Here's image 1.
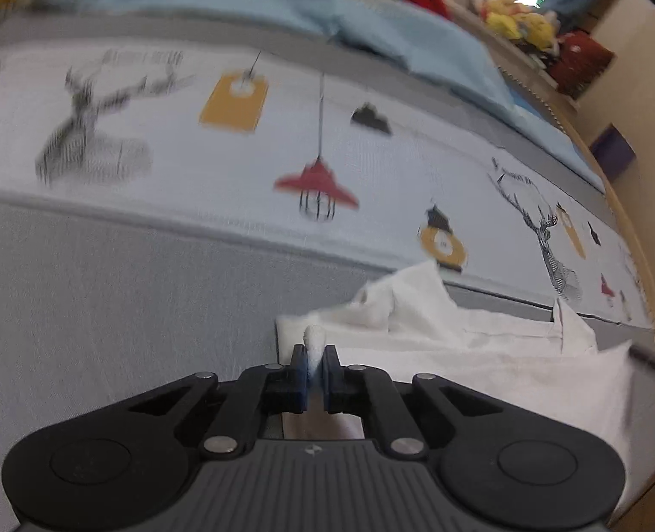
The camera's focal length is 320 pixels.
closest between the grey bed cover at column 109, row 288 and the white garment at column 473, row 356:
grey bed cover
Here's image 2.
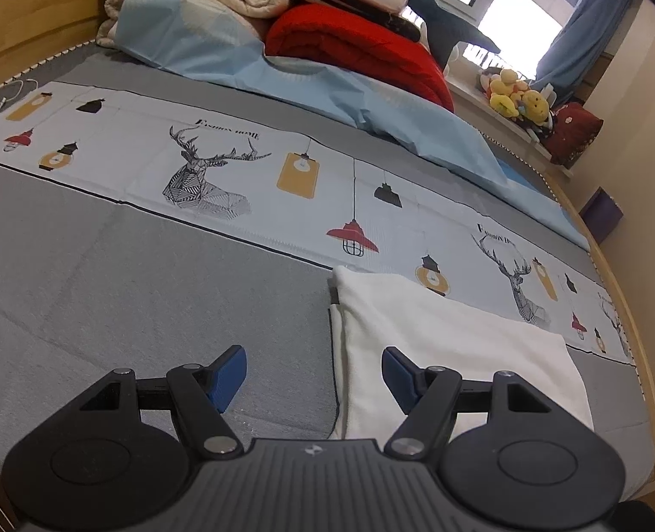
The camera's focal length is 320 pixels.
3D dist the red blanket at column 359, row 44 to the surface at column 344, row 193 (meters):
0.462
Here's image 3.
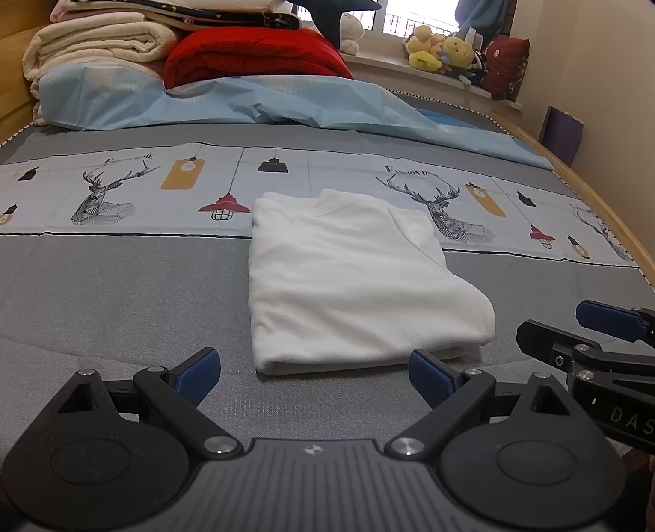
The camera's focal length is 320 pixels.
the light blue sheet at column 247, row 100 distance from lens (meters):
0.748
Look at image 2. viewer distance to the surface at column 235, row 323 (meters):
0.305
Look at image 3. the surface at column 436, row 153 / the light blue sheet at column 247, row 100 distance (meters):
0.515
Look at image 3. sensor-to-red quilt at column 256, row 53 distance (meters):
0.714
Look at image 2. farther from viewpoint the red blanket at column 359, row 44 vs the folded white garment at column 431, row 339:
red blanket
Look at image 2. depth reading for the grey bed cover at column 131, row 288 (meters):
0.281
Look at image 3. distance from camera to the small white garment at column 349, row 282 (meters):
0.317
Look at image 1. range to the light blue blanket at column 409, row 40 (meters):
0.514
